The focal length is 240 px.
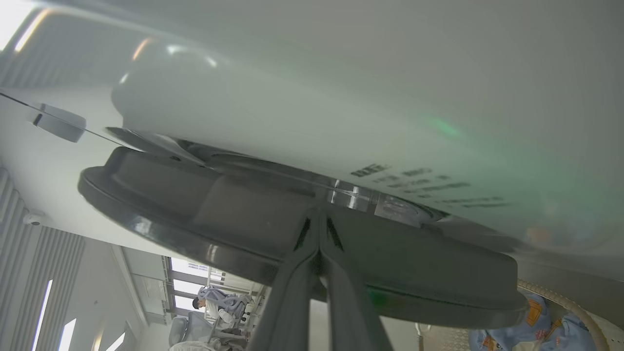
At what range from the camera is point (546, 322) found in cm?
34.2

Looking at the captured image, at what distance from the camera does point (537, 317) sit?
34.6 centimetres

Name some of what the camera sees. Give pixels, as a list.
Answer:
- washing machine door (205,205)
